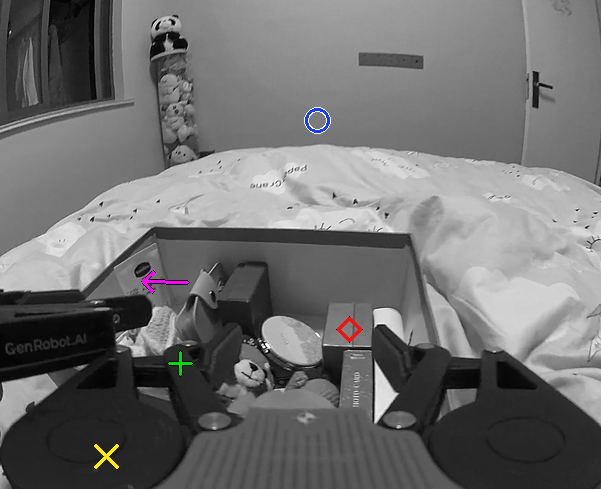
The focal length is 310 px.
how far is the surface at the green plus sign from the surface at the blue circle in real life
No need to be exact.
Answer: 217 cm.
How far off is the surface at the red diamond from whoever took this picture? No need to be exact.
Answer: 27 cm.
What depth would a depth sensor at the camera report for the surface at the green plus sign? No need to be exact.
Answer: 8 cm.
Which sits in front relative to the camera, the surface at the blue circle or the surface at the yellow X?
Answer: The surface at the yellow X.
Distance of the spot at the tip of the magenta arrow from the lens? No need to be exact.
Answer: 31 cm.
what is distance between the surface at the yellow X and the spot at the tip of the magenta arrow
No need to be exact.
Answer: 30 cm.
